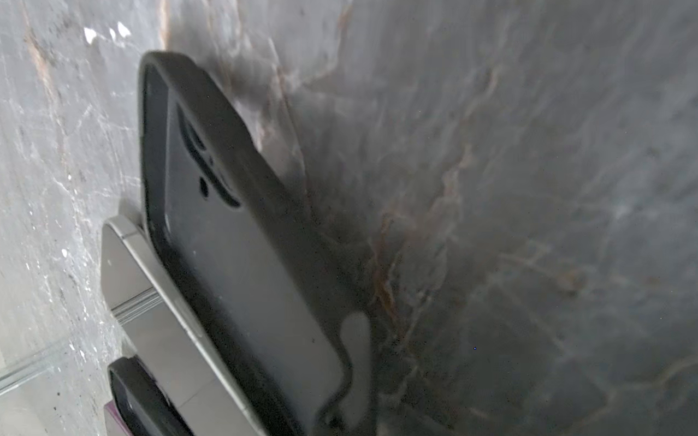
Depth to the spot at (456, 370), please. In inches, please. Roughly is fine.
3 in from the camera.
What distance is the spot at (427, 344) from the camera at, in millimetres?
Maybe 85 mm.
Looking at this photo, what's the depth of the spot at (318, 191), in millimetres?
93 mm, roughly.
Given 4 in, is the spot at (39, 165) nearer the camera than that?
No
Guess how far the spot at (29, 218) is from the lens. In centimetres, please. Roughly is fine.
Its depth is about 26 cm.
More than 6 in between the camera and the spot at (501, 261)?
No
